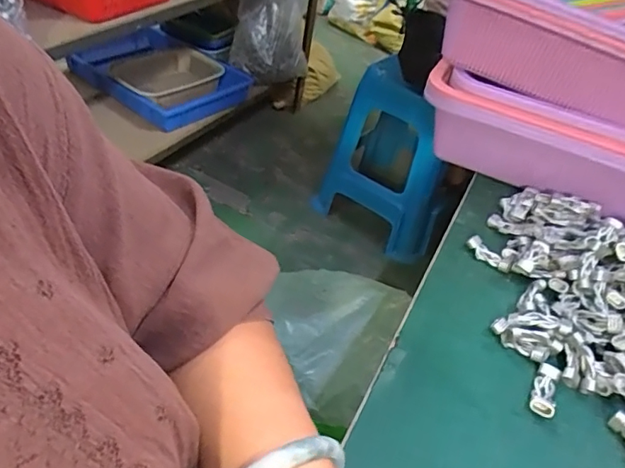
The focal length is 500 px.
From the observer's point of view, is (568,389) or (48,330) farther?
(568,389)

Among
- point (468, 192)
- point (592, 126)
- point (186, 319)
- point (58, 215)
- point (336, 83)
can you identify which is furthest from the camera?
point (336, 83)

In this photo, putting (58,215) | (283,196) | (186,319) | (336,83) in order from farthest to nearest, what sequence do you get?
(336,83) → (283,196) → (186,319) → (58,215)

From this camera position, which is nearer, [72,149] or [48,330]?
[48,330]

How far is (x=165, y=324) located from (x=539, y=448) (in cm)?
25.8

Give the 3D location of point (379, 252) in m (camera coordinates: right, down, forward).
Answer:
(0.189, 0.054, 1.445)

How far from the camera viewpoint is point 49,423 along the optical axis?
6.07 inches

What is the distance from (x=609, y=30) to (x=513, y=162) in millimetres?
149

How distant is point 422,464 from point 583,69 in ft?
1.197

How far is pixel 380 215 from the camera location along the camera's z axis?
57.16 inches

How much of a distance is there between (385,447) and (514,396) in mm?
107

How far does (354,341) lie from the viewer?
750 millimetres

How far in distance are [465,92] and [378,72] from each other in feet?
2.833

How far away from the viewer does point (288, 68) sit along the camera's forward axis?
1696 millimetres

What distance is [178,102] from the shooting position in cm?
157.5

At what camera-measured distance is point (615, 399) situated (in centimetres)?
37.0

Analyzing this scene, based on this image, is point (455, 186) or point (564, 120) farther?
point (455, 186)

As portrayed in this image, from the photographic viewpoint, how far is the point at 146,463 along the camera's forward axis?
0.179 meters

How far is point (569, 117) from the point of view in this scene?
481 millimetres

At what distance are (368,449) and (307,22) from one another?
1771 millimetres

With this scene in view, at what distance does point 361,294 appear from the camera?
719mm

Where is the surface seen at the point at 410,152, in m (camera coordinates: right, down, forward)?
(0.317, -0.264, 1.649)

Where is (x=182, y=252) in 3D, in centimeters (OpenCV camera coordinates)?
(-7.4, 1.0, 28.2)
